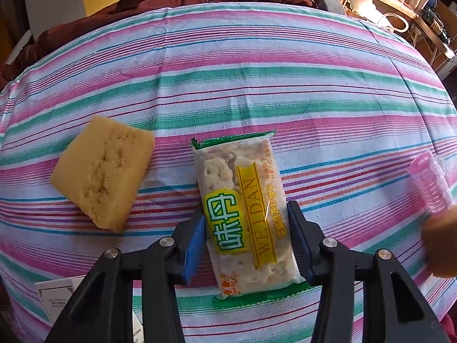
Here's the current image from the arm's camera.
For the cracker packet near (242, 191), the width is 1.8 in.
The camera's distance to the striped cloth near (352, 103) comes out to 6.8 in.
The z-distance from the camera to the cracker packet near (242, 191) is 4.2 in.
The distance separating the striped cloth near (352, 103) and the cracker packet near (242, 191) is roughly 5.8 in.
